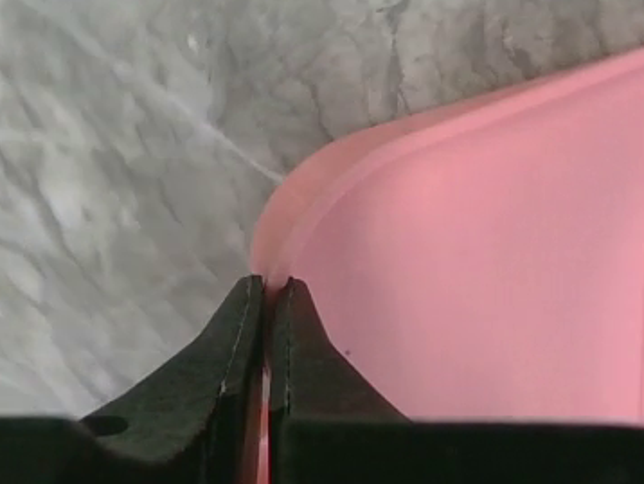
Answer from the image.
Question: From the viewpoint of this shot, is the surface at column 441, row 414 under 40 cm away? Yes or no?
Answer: Yes

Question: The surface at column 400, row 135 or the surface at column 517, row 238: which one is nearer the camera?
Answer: The surface at column 400, row 135

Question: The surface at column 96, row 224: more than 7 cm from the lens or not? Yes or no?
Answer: Yes

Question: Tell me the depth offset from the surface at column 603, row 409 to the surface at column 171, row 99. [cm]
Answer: Roughly -6.5 cm

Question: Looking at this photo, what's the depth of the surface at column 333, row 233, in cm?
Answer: Roughly 17.3 cm

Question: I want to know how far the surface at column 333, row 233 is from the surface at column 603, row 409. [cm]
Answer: Roughly 11.5 cm

